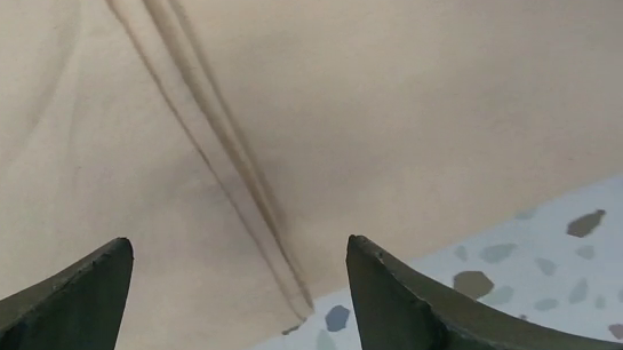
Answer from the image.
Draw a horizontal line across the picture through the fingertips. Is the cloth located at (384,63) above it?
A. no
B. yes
B
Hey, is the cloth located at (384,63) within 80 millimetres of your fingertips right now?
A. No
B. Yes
A
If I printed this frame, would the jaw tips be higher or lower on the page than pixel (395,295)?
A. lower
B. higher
B
